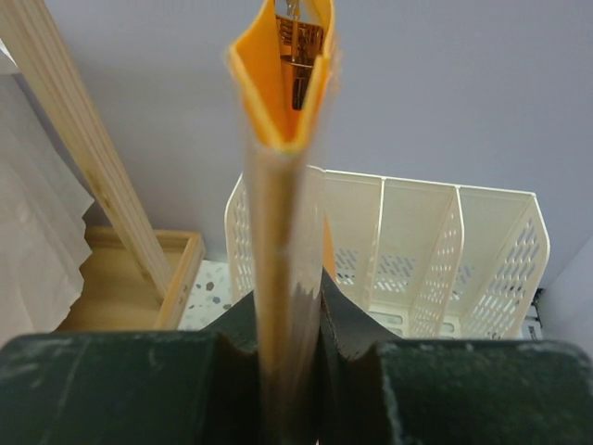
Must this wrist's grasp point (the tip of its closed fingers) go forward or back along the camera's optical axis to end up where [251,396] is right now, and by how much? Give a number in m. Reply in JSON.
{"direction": "back", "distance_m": 0.098}

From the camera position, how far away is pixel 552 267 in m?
0.583

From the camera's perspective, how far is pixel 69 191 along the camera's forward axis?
0.546 meters

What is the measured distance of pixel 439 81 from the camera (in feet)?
1.317

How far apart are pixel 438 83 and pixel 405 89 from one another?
0.036m

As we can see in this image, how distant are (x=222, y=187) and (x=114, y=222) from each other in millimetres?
177

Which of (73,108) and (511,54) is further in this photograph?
(511,54)

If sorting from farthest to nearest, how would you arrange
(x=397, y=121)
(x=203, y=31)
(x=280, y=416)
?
(x=397, y=121) > (x=203, y=31) > (x=280, y=416)

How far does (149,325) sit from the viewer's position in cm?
58.4

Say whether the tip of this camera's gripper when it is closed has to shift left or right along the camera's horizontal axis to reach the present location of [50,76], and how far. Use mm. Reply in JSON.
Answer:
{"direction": "left", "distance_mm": 221}

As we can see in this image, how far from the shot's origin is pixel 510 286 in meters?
0.411

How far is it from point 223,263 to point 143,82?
1.100ft

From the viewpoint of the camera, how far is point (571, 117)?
406 millimetres

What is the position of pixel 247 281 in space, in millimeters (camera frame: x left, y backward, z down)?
(70, -459, 67)

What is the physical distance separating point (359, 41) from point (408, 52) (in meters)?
0.054

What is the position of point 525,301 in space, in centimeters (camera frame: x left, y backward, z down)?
(-22.6, -36.7, 7.5)

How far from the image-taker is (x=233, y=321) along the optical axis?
86 millimetres

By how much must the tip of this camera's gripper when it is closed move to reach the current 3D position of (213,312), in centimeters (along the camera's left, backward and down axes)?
(14.9, -45.7, 12.3)

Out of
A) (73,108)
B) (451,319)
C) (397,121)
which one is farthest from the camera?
(451,319)

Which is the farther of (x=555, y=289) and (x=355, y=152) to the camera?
(x=555, y=289)

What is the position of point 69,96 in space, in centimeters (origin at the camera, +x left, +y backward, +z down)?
(22.0, -33.7, -12.3)

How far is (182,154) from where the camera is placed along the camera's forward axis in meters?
0.537

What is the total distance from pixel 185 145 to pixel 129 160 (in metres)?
0.115

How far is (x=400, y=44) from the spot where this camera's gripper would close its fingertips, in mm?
330

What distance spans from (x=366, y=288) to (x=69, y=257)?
15.74 inches

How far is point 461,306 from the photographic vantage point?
0.549 metres

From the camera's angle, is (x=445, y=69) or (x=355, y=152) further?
(x=355, y=152)
